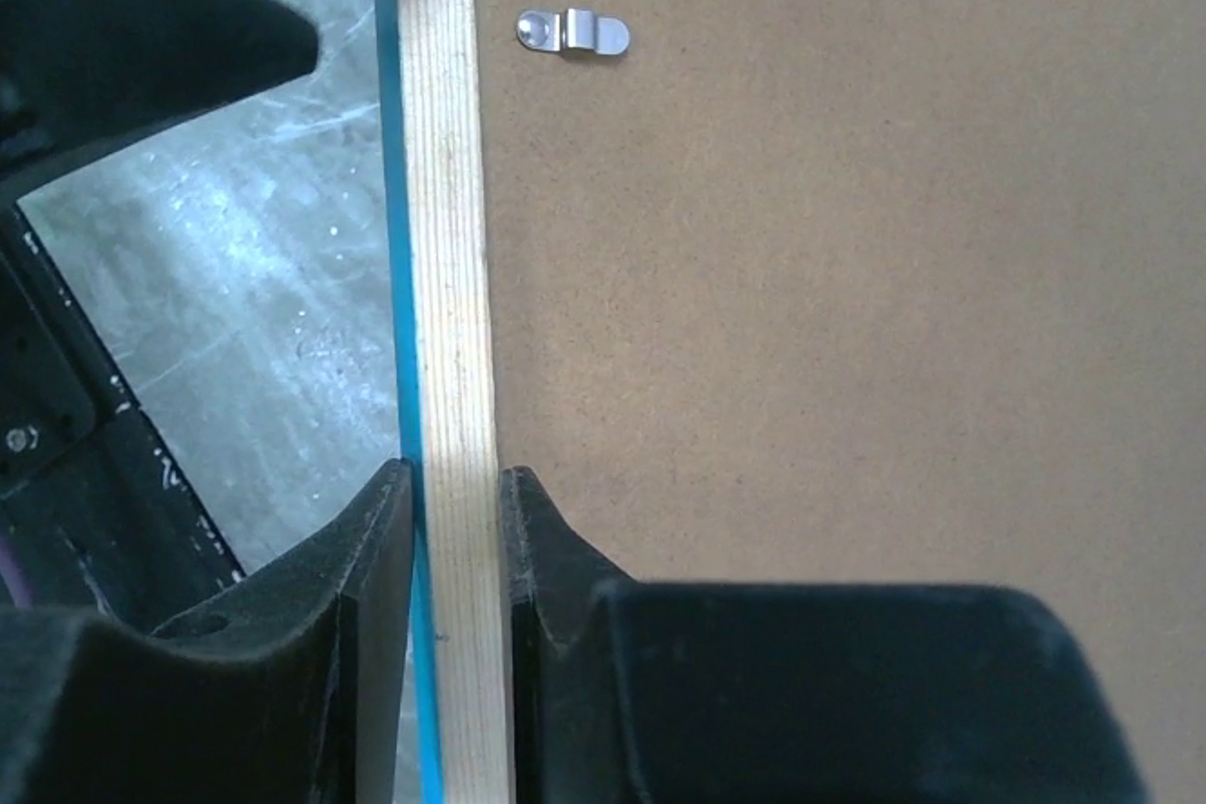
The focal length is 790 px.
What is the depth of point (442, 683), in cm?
14.6
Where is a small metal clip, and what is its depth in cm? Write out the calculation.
Position in the image: (549, 31)
Opposite edges: (516, 27), (628, 34)
Size in pixels = √((628 - 516)² + (34 - 27)²) = 112 px
Physical size ≈ 2.4 cm
Depth = focal length × physical size / size in pixels = 790 × 2.4 / 112 = 16.9 cm
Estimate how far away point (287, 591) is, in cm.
8.4
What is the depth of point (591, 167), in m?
0.165
